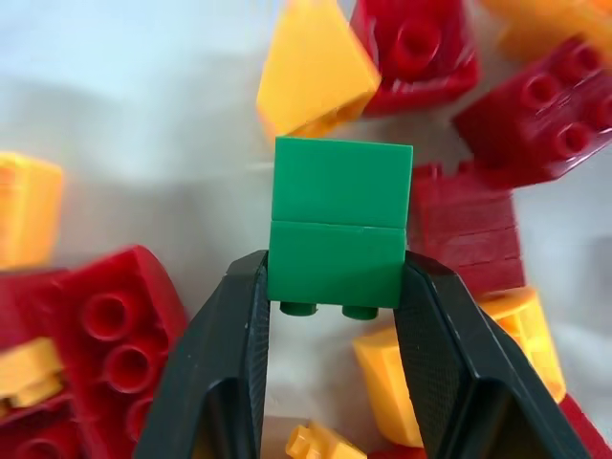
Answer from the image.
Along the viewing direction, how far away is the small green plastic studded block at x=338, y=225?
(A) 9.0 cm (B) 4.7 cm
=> A
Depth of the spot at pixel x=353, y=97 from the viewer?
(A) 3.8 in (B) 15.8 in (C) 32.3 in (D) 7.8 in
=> A
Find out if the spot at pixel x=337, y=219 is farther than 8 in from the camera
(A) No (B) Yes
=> A
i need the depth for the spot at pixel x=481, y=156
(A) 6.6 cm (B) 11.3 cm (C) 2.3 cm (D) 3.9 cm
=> B
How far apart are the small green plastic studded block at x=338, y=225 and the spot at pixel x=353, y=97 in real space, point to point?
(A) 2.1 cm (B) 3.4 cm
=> B
